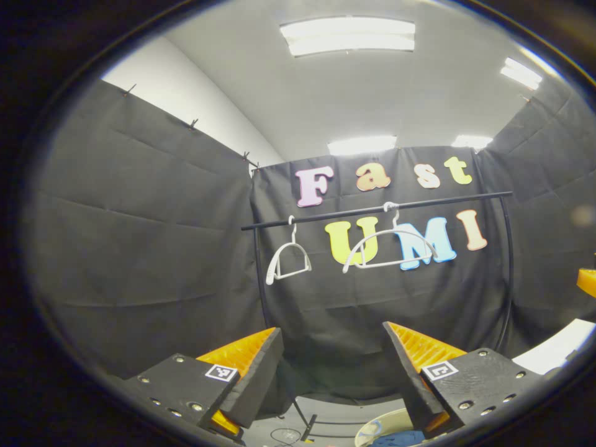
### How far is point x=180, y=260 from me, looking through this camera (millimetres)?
Looks like 812 millimetres.

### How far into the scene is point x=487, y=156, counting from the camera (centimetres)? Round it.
89 centimetres, roughly.

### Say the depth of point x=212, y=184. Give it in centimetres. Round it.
Approximately 116 centimetres.

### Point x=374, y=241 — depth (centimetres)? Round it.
Around 111 centimetres.

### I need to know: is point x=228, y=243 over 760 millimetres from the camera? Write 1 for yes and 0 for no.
1

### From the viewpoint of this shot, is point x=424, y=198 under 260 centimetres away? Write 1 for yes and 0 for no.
1

